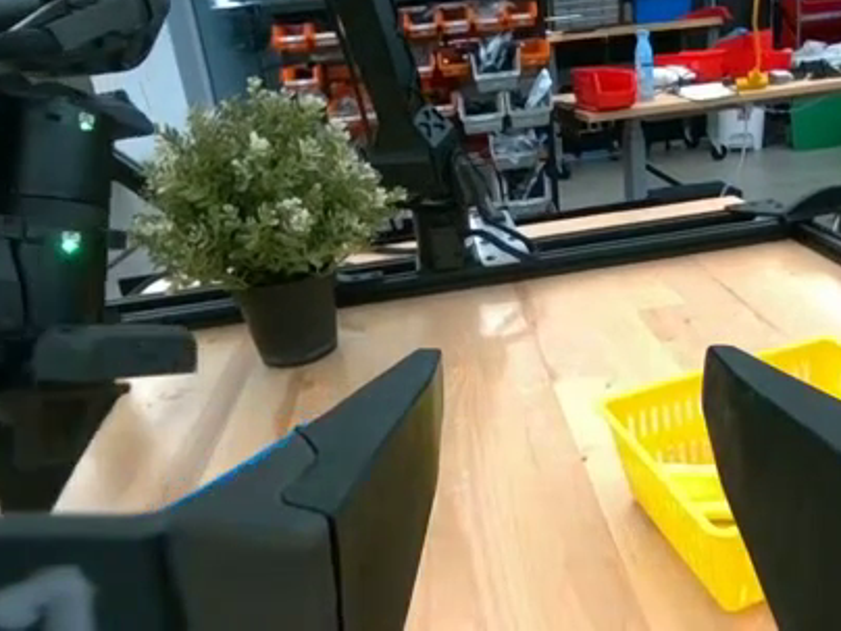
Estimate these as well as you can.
- Looking through the wrist camera, on which side of the gripper would you find the plant: left or right?
[1] left
[2] right
- [1]
- The plant would end up on which side, right or left, if the picture were turned through 180°?
[1] left
[2] right
- [2]
